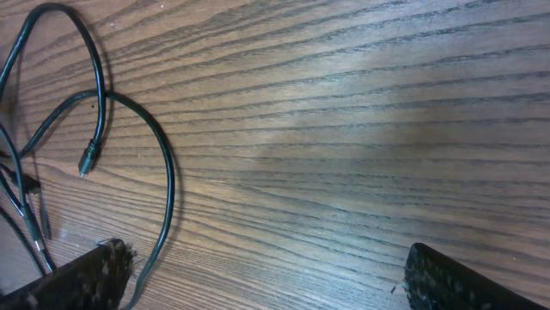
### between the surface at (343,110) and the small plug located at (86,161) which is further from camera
The small plug located at (86,161) is the more distant one.

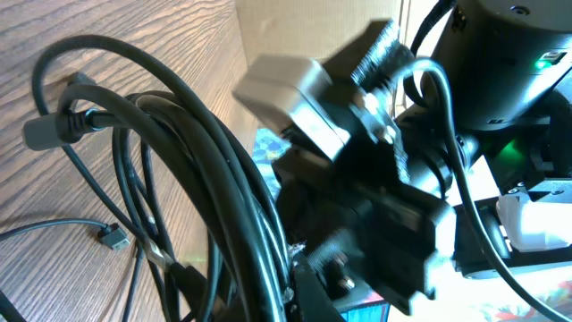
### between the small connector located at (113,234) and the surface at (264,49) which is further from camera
The surface at (264,49) is the more distant one.

